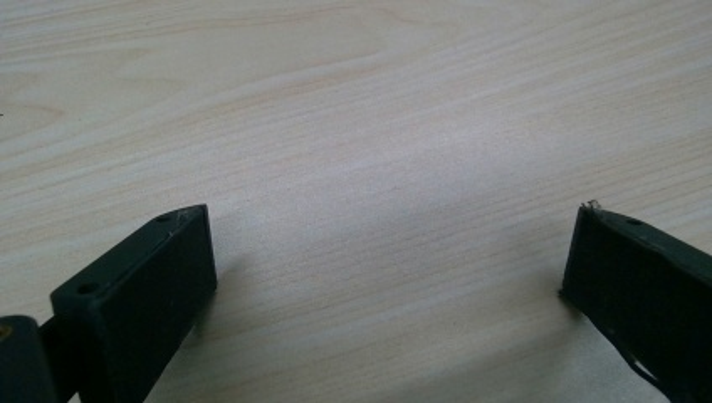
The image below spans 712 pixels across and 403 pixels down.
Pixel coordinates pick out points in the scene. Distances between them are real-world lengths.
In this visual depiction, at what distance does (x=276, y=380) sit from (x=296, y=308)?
1.8 cm

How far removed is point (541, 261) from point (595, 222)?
33 mm

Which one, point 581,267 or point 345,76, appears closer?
point 581,267

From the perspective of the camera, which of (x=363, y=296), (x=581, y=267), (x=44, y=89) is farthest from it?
(x=44, y=89)

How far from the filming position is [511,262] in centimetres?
10.0

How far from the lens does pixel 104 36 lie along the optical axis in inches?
5.64

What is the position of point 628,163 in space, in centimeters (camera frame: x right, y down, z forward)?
(8.6, -1.2, 11.3)

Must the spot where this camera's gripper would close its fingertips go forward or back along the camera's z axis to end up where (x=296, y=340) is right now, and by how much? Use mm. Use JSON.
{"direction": "back", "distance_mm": 20}

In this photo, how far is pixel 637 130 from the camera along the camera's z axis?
4.68 inches

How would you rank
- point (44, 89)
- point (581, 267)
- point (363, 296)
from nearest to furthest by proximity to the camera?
point (581, 267), point (363, 296), point (44, 89)

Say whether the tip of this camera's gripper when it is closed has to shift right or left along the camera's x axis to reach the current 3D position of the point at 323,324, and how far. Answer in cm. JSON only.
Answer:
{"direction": "left", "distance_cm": 1.9}

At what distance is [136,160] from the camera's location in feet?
0.38

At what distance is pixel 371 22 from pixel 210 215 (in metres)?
0.10

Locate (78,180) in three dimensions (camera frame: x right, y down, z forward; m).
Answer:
(-0.087, -0.006, 0.113)

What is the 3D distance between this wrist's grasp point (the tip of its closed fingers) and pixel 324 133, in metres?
0.04

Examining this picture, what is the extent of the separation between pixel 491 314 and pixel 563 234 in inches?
1.28

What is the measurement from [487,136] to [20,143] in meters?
0.15

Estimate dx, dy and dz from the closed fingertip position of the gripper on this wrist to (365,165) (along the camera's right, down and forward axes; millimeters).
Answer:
(-7, -18, 2)

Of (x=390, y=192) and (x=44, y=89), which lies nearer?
(x=390, y=192)

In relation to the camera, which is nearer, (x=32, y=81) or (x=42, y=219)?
(x=42, y=219)

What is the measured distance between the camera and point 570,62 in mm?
133

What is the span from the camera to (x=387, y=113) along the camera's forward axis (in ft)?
0.41

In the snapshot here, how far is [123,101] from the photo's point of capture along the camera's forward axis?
12.8 centimetres

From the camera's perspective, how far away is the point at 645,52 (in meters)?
0.14

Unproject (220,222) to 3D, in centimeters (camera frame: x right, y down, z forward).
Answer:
(-3.9, 0.6, 10.7)

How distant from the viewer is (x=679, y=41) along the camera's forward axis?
13.8 cm
